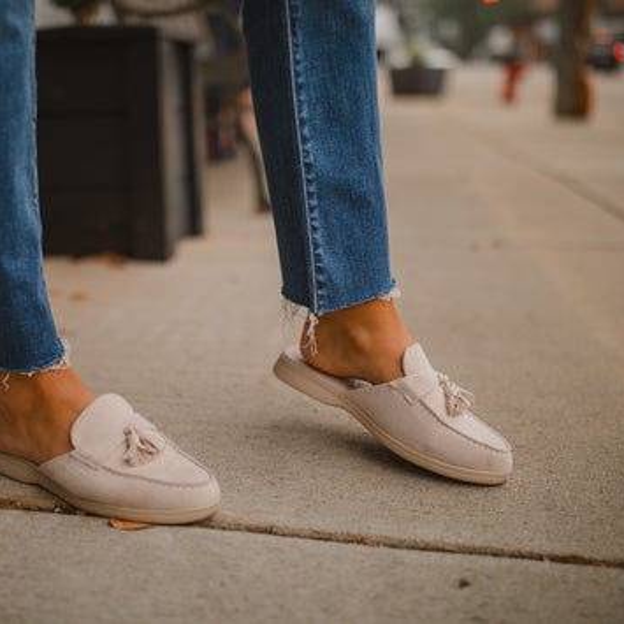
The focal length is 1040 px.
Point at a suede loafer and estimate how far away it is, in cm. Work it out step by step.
Location: (412, 415)
Endpoints: (280, 355), (510, 461)
Size in the image = sqrt((510 - 280)**2 + (461 - 355)**2) = 253 px
Actual size ~ 25.4 cm
Distance from the camera = focal length * actual size / size in the image = 1040 * 25.4 / 253 = 104.4 cm
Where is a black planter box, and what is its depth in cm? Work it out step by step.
Location: (118, 141)
Endpoints: (111, 27), (123, 253)
Size in the image = sqrt((123 - 111)**2 + (253 - 27)**2) = 226 px
Actual size ~ 42.2 cm
Distance from the camera = focal length * actual size / size in the image = 1040 * 42.2 / 226 = 194.2 cm
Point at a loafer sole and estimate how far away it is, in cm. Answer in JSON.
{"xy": [87, 505], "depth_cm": 98.1}
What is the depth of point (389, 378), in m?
1.066
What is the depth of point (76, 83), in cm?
191.9
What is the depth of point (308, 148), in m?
1.018
